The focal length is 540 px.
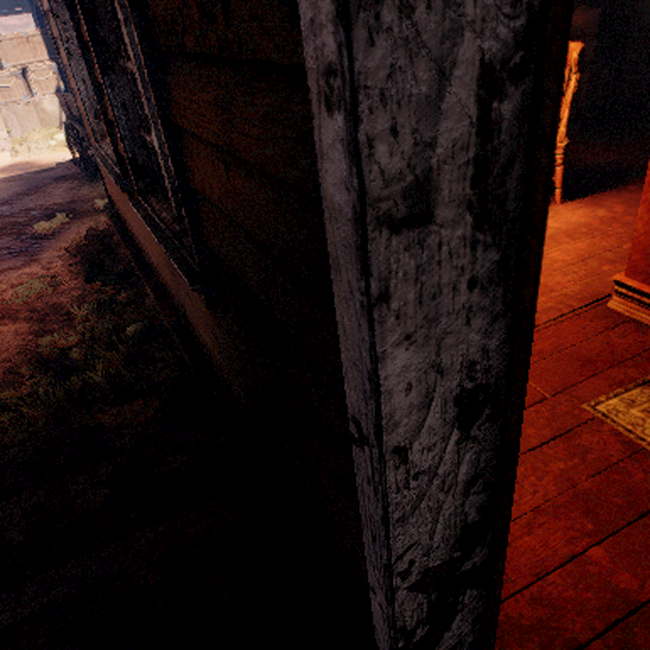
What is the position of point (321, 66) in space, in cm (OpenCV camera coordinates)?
(0, -28, 62)

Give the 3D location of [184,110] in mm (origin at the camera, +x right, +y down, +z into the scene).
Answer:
(-430, -653, 1730)

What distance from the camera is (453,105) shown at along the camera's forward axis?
65 centimetres

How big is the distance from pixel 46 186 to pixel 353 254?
1313 cm

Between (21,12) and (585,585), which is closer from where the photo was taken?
(585,585)

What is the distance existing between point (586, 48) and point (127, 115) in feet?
20.3

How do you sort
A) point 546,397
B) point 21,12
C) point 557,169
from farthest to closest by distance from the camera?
point 21,12 → point 557,169 → point 546,397

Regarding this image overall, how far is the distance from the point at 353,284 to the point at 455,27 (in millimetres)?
307

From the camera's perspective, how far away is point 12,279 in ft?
24.9

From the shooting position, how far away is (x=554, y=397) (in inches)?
107

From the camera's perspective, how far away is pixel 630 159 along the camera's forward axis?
578cm

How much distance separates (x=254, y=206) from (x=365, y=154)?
83cm

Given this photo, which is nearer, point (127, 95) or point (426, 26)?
point (426, 26)

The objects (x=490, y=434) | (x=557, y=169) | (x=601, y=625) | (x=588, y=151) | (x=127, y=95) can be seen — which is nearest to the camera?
(x=490, y=434)

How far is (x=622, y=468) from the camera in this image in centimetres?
227

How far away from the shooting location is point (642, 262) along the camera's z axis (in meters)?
3.14

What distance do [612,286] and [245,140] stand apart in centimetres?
307

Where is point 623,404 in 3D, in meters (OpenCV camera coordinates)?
(1.45, 0.39, 2.58)

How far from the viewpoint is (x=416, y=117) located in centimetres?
64

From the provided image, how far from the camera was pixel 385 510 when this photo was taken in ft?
3.06

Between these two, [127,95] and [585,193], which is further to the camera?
[585,193]

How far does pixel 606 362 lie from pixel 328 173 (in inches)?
107

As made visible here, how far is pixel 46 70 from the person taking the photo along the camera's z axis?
17.9 meters
